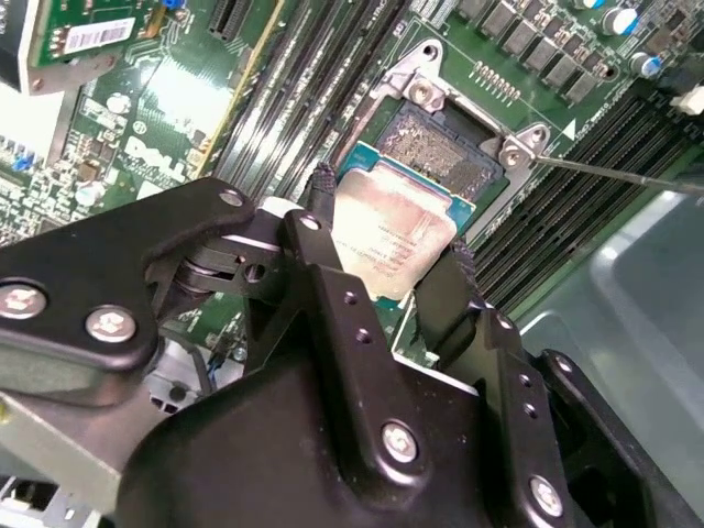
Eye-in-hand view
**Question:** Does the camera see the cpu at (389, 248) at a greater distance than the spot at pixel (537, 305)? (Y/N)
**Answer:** N.

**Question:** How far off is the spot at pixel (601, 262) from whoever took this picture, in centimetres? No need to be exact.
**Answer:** 20

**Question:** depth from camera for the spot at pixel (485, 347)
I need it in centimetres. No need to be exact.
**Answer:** 11

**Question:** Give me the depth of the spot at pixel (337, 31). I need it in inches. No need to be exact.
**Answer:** 6

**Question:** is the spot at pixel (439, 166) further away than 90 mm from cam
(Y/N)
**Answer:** Y.

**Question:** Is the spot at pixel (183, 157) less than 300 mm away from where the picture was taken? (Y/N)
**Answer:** Y.

